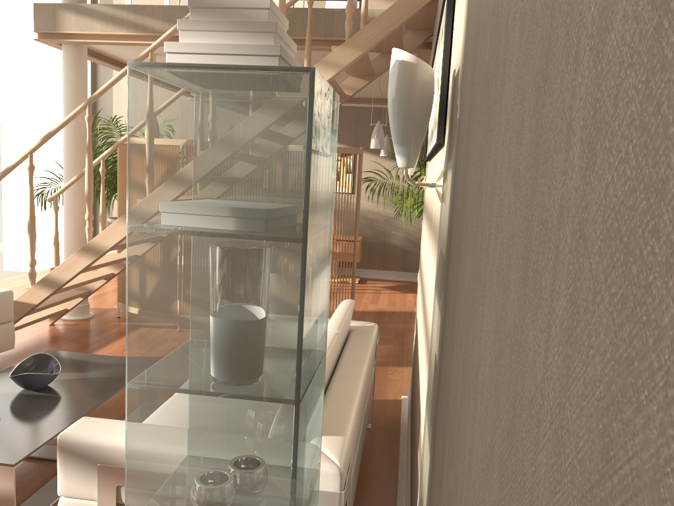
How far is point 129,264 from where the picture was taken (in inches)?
45.3

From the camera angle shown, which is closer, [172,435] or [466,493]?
[466,493]

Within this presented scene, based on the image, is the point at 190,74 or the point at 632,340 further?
the point at 190,74

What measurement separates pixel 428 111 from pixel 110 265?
4.15 m

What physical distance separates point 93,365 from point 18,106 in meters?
4.98

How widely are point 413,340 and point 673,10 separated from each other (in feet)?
16.7

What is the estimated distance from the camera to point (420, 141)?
1.37 metres

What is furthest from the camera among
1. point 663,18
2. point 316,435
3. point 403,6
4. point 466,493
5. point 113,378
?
point 403,6

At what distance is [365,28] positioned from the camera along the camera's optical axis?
138 inches

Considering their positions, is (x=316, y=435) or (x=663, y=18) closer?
(x=663, y=18)

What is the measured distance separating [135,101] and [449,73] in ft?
2.79

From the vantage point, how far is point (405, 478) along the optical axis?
274 centimetres

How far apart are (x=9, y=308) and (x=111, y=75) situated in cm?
565

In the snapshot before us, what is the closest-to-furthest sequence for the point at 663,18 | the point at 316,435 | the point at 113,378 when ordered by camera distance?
1. the point at 663,18
2. the point at 316,435
3. the point at 113,378

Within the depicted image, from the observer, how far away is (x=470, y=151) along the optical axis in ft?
2.76

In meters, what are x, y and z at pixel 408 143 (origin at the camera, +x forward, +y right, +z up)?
(1.36, 0.17, 0.25)

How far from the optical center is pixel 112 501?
1.78 metres

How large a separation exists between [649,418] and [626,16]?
157 millimetres

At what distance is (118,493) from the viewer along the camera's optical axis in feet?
5.85

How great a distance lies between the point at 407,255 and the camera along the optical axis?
8.19 m

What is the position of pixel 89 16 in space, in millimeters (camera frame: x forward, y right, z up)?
(4803, -2034, 1942)

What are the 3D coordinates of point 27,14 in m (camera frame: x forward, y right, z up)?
(6.95, -3.68, 2.84)

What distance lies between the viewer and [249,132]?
1.09 m
